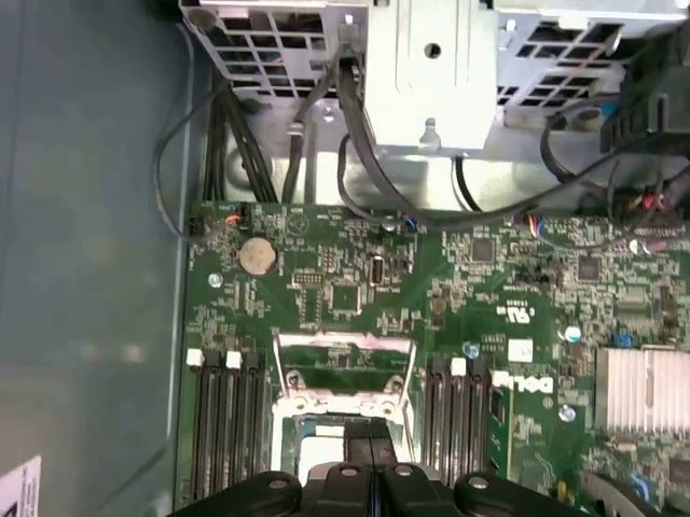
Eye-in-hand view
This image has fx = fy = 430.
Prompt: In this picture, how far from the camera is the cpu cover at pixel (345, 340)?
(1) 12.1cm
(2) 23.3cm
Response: 2

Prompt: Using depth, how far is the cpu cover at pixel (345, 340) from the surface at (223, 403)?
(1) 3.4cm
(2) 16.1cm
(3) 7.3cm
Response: 3

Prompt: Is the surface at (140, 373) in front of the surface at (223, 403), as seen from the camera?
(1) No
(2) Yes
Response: 2

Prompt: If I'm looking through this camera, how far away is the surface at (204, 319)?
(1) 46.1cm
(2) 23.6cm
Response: 2

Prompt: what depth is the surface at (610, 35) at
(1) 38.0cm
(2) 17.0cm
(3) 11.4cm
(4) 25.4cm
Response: 2

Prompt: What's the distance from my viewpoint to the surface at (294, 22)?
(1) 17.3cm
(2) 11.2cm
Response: 1

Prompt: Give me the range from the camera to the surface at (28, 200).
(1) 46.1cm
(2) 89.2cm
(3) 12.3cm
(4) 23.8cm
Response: 3

